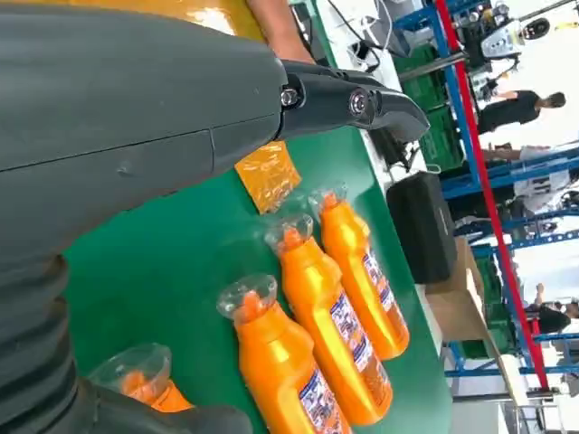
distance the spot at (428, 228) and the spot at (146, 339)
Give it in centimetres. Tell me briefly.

That's roughly 69.6 cm.

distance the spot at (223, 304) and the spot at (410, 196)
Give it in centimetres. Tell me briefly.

That's roughly 60.1 cm.

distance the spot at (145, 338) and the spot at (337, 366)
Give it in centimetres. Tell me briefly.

That's roughly 23.1 cm.

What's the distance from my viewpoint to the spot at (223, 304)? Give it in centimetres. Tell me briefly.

Somewhere near 40.3 cm.

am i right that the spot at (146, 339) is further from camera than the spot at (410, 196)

no

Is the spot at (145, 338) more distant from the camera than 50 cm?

no

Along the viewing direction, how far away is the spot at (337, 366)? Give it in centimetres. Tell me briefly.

Roughly 46.3 cm from the viewpoint.

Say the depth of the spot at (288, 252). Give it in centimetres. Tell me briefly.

Looks like 48.1 cm.

